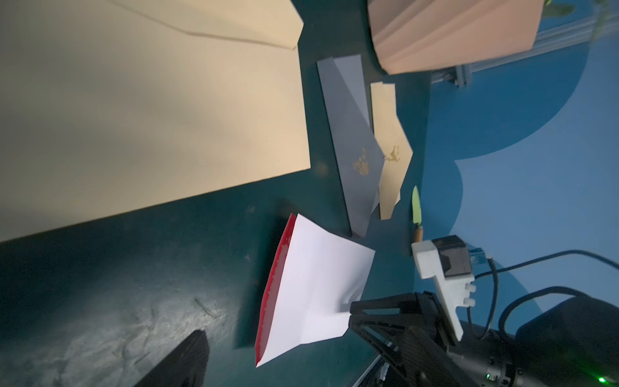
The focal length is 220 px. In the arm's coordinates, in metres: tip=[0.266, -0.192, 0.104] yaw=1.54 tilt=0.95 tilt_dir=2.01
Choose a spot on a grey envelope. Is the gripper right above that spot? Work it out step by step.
Grey envelope: pixel (351, 151)
Going straight down, the gripper lands at: (203, 274)
Offset right in the picture ~ 0.177 m
Offset up in the picture ~ 0.096 m
Picture right, in the arm's axes = (cos(yaw), sin(yaw)) = (cos(1.54), sin(1.54)) = (0.031, 1.000)
Picture up, in the arm's axes = (-sin(yaw), cos(yaw)) = (-1.000, 0.031)
Move = offset right * picture right + offset up * picture up = 0.177 * (0.031, 1.000) + 0.096 * (-1.000, 0.031) = (-0.091, 0.180) m
Target = tip + move = (0.266, -0.192) + (-0.091, 0.180) = (0.175, -0.012) m
Length of the move = sqrt((-0.091)**2 + 0.180**2) = 0.202 m
Lined up (within 0.02 m)? 0.202 >= 0.02, so no
